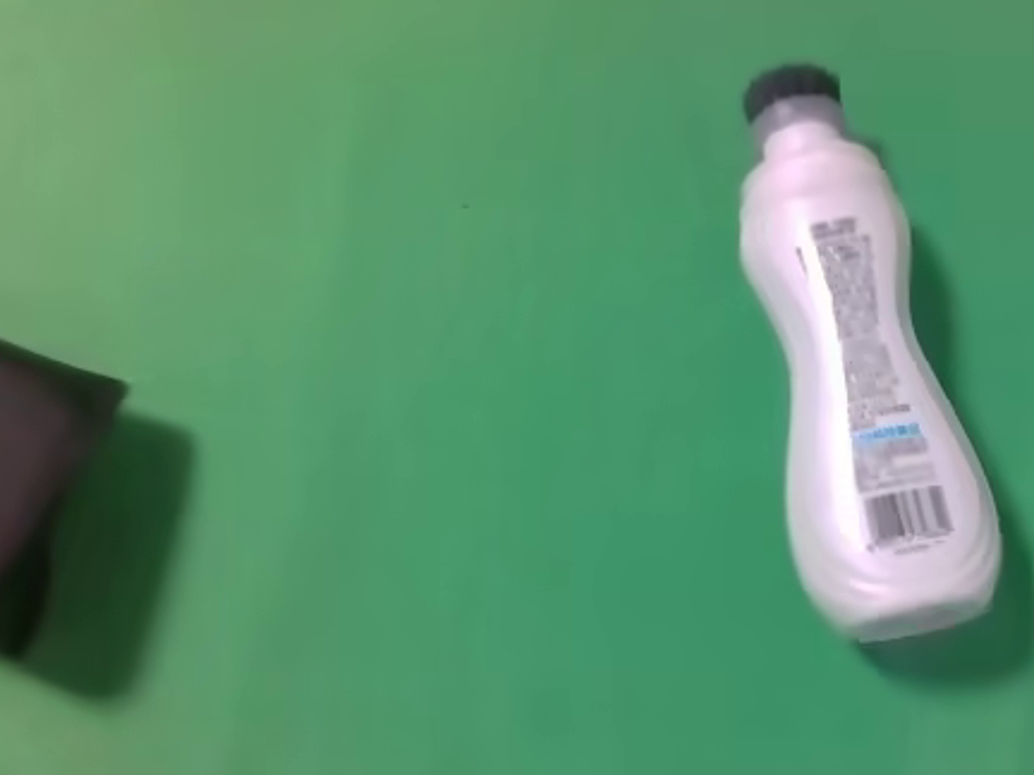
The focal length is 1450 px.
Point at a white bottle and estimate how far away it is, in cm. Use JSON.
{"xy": [893, 513], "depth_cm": 33.2}
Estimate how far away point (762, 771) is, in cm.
34.9
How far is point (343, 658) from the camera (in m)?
0.36
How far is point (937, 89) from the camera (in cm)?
40.2
